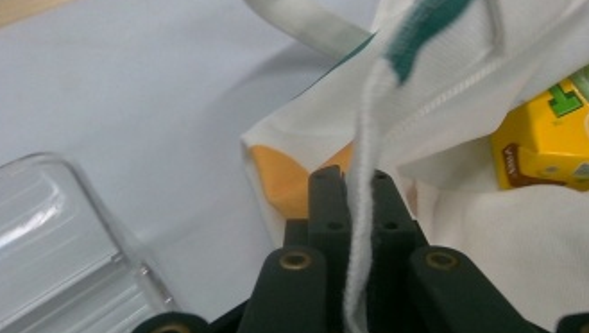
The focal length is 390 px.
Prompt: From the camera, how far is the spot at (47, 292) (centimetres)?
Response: 16.6 centimetres

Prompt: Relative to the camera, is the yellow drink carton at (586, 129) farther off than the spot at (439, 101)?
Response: yes

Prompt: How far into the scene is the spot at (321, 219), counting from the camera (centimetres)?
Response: 8.4 centimetres

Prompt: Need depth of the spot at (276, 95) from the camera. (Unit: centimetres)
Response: 22.5 centimetres

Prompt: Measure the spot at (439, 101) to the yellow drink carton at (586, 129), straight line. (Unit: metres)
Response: 0.100 metres

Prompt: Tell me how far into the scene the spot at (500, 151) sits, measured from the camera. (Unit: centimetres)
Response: 19.4 centimetres

